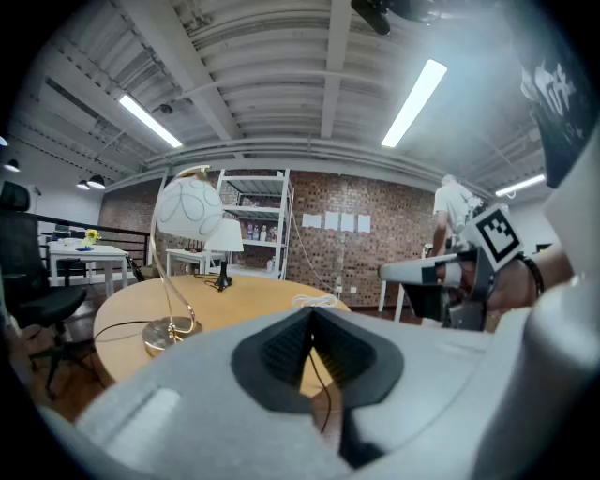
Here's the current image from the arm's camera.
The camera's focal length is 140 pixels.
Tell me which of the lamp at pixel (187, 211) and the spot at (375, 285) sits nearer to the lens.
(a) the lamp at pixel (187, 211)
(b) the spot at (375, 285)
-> (a) the lamp at pixel (187, 211)
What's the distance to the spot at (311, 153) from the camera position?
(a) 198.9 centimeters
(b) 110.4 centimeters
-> (a) 198.9 centimeters
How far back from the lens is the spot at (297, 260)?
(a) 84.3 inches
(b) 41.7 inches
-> (a) 84.3 inches
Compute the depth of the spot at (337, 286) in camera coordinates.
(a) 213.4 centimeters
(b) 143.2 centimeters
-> (a) 213.4 centimeters
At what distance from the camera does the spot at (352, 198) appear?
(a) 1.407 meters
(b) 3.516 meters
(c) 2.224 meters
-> (c) 2.224 meters
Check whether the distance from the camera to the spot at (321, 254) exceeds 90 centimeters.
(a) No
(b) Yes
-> (b) Yes
